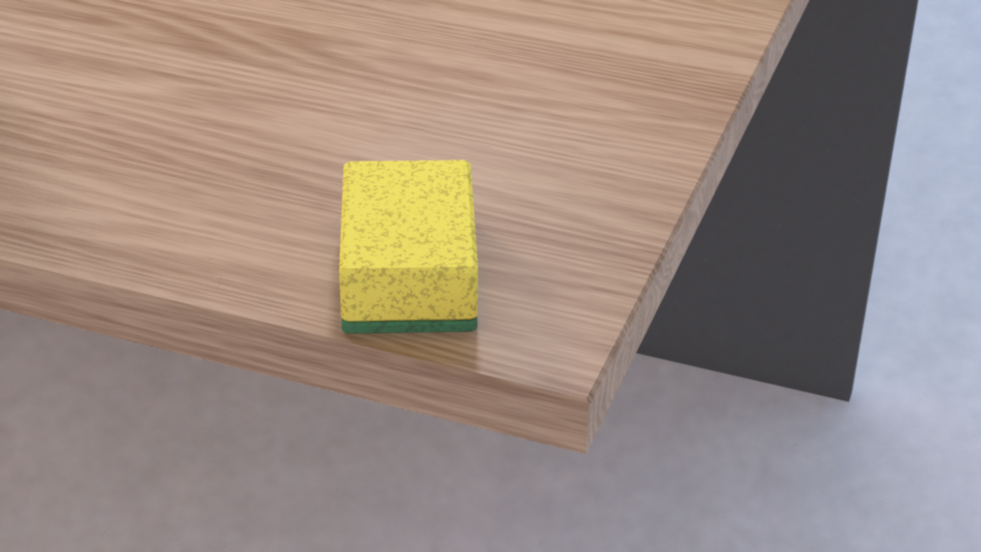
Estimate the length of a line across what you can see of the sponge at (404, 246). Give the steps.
Real size ≈ 5.9 cm
Edges: (340, 246), (476, 246)
Apparent size = 476 - 340 = 136 px
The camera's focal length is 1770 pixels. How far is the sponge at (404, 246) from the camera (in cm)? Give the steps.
Depth = focal length · real size / apparent size = 1770 · 5.9 / 136 = 76.8 cm
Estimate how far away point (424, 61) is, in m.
0.978
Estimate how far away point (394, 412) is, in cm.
205.3
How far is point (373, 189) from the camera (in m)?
0.806
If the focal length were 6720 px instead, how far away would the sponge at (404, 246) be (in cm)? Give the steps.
Depth = focal length · real size / apparent size = 6720 · 5.9 / 136 = 291.5 cm
